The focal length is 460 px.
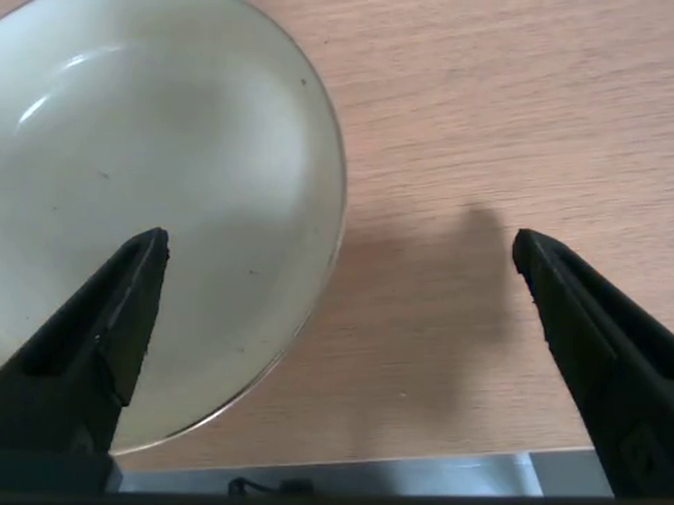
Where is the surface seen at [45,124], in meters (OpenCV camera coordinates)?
(-0.115, -0.051, 0.172)

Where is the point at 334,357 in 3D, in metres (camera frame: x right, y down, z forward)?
(-0.001, 0.035, 0.152)

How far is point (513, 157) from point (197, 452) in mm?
147

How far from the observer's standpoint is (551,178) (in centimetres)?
16.1

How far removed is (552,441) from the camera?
141 millimetres

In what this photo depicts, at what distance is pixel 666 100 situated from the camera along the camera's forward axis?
165 mm

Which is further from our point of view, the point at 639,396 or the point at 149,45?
the point at 149,45

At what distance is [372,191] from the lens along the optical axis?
0.540ft

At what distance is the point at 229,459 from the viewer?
146mm

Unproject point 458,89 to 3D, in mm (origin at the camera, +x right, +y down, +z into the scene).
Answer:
(45, -61, 172)

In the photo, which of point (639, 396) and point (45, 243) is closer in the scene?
point (639, 396)

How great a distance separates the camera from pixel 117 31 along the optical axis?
6.66 inches

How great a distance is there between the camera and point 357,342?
15.2 cm

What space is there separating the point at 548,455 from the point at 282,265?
0.101 meters

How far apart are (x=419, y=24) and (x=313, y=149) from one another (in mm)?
71

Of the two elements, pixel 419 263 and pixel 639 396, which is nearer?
pixel 639 396

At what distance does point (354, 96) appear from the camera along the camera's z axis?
175mm

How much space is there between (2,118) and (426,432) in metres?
0.193

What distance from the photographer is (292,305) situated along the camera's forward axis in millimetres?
152

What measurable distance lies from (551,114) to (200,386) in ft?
0.502

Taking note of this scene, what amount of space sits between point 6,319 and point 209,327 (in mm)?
76
